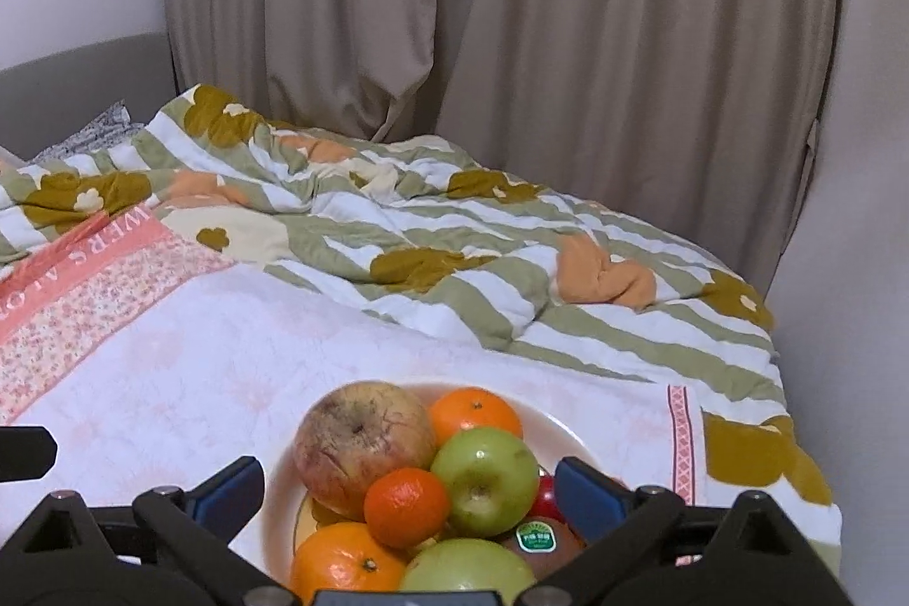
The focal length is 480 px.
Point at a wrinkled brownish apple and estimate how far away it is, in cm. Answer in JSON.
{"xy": [367, 430], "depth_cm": 22.4}
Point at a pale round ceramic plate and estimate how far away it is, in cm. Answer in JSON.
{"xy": [550, 439], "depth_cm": 28.5}
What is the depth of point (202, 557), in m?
0.066
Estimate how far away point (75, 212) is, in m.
0.877
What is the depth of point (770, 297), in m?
1.038
